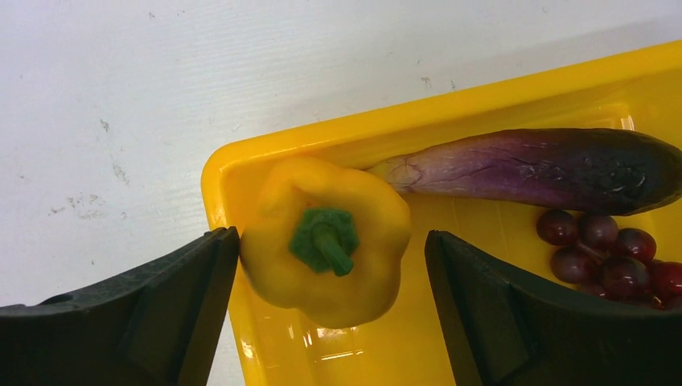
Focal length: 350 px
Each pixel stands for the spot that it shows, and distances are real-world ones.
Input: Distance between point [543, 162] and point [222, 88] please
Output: The segment joining point [543, 162] and point [222, 88] has a length of 18.8 cm.
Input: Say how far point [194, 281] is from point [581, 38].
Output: The straight-line distance between point [194, 281] and point [581, 38] is 24.2 cm.
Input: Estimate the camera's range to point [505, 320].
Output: The z-distance from the camera to point [505, 320] is 8.1 cm.
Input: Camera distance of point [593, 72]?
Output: In this image, the depth of point [593, 72] is roughly 14.5 cm.
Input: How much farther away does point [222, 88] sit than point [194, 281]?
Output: Point [222, 88] sits deeper in the scene than point [194, 281], by 11.7 cm.
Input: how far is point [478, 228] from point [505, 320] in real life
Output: Measured in 3D, the distance from point [505, 320] to point [478, 228] is 13.5 cm.
